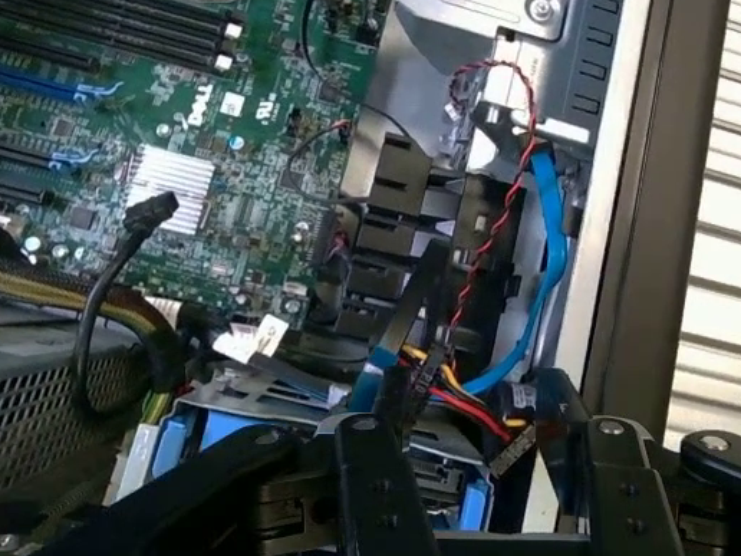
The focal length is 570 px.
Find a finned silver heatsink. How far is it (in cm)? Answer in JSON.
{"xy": [160, 170], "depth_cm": 32.6}
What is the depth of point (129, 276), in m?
0.32
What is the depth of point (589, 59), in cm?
28.6
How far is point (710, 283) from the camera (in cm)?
39.0
